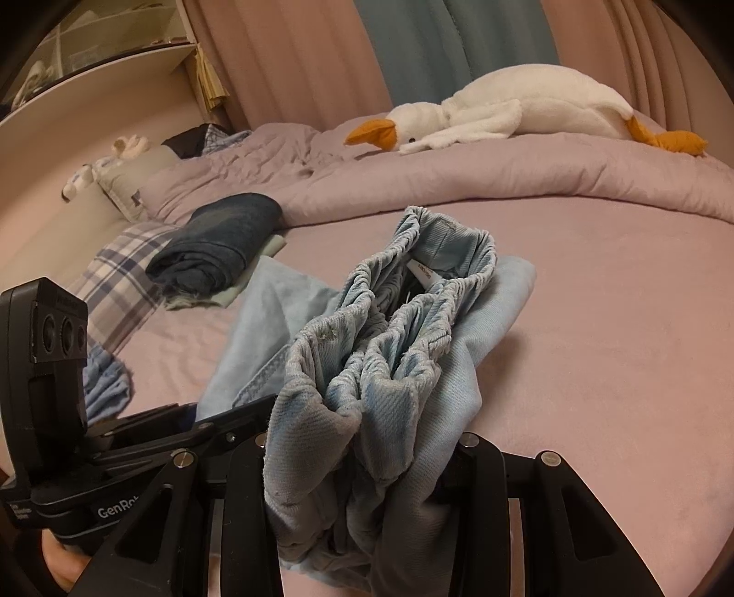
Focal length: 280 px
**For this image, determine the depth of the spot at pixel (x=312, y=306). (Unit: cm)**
about 17.9 cm

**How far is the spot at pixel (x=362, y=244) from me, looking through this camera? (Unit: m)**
about 0.384 m

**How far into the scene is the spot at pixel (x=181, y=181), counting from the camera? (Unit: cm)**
about 63.6 cm

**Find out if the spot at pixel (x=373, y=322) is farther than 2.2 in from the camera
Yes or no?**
yes

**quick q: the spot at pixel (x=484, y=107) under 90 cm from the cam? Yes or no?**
yes

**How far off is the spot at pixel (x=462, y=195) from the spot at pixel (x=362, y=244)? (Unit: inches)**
about 6.7 in

